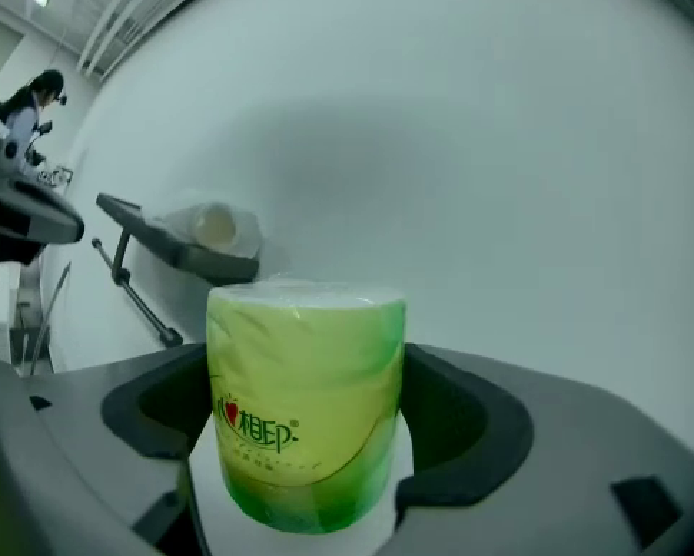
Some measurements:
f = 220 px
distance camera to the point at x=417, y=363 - 7.5 cm
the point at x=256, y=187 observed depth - 22.2 cm
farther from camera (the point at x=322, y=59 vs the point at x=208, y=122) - the point at x=208, y=122
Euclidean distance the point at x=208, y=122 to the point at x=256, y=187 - 20.1 cm
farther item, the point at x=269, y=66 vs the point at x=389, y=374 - the point at x=269, y=66
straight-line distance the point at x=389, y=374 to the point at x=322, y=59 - 36.9 cm
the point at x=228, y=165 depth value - 23.6 cm
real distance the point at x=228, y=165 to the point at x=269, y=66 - 19.8 cm
